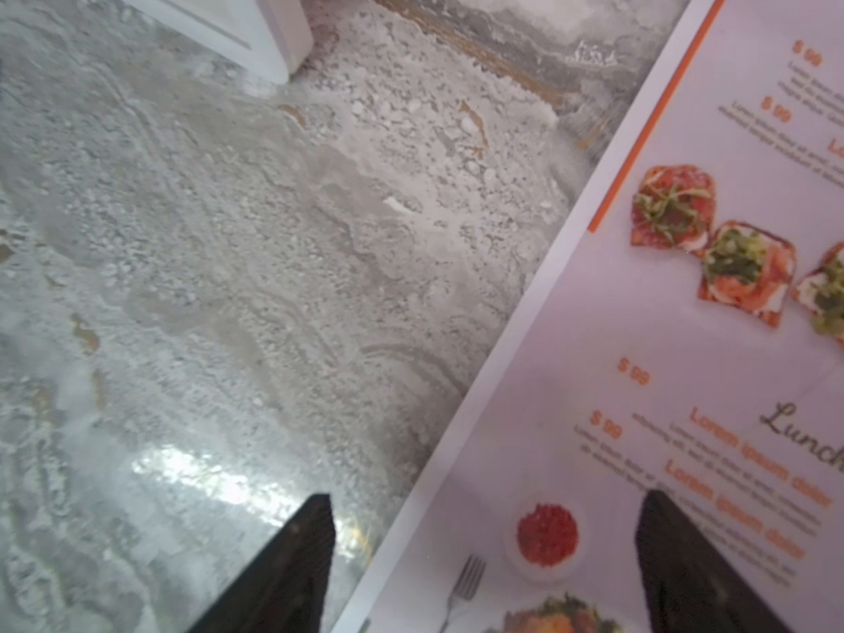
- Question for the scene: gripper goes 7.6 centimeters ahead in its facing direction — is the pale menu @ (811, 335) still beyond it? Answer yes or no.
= no
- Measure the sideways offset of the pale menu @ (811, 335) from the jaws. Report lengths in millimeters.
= right: 89
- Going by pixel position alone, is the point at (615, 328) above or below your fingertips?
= above
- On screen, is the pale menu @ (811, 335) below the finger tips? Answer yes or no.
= no
